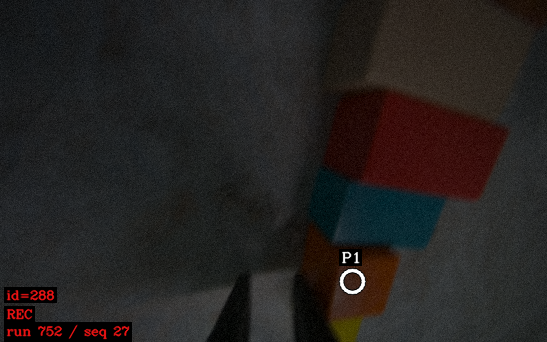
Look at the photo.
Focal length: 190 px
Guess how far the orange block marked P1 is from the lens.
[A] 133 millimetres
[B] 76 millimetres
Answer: [B]
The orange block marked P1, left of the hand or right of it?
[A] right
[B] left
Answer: [A]
